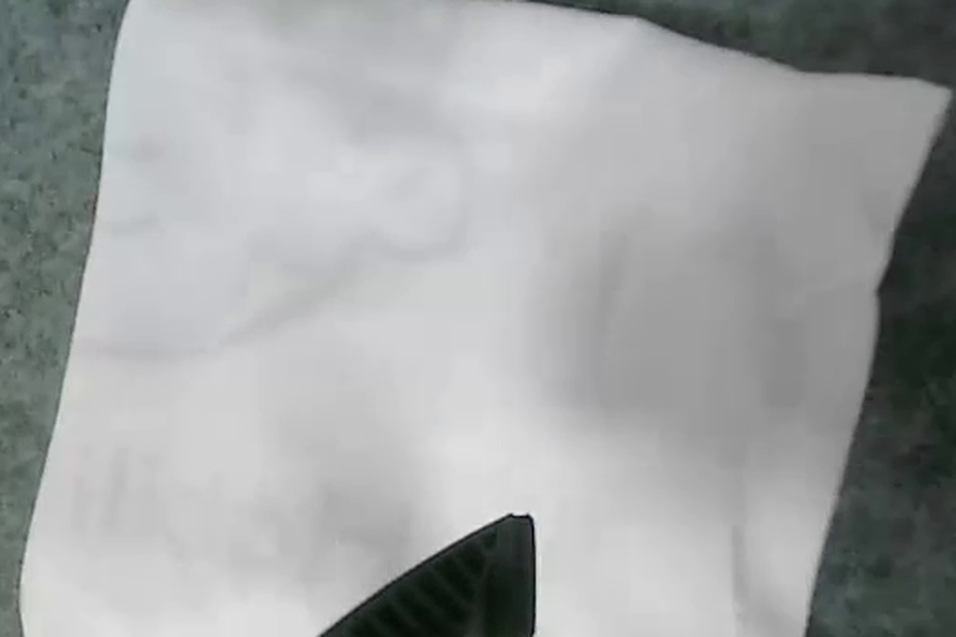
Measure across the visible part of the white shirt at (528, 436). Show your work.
Actual size ≈ 17.5 cm
Opposite edges: (70, 354), (836, 492)
Apparent size = √((836 − 70)² + (492 − 354)²) = 778 px
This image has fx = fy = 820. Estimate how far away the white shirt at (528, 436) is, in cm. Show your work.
Depth = focal length × actual size ÷ apparent size = 820 × 17.5 ÷ 778 = 18.4 cm
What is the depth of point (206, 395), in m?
0.185
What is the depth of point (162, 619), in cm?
18.9
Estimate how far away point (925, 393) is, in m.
0.154
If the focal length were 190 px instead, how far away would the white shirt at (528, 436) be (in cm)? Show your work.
Depth = focal length × actual size ÷ apparent size = 190 × 17.5 ÷ 778 = 4.3 cm
